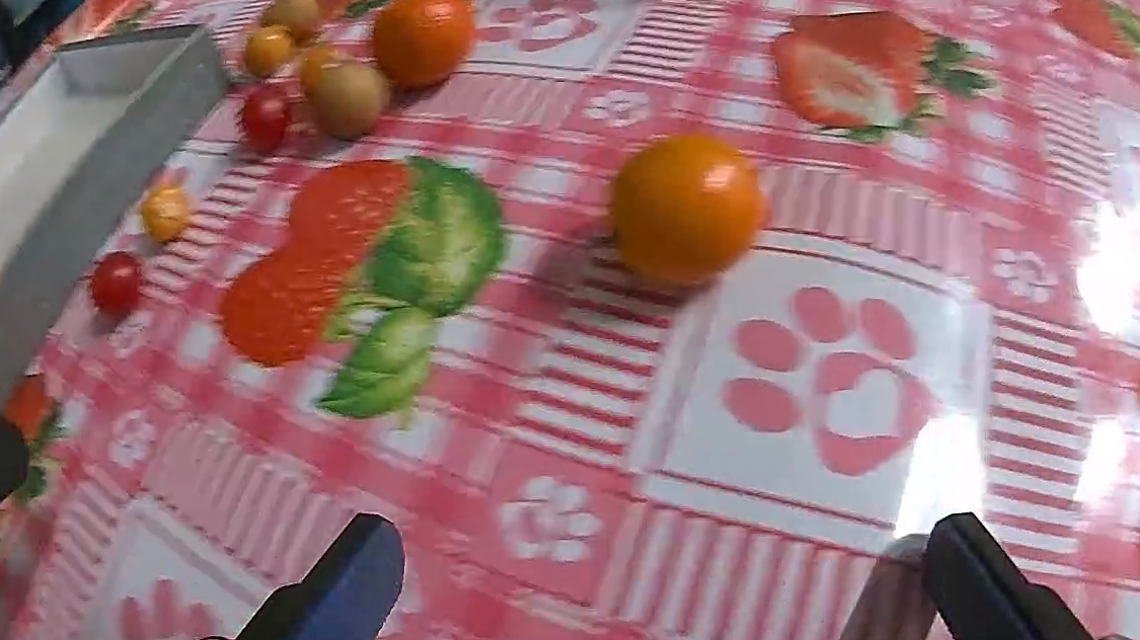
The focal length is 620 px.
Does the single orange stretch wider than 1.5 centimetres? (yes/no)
yes
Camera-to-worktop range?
approx. 14.9 centimetres
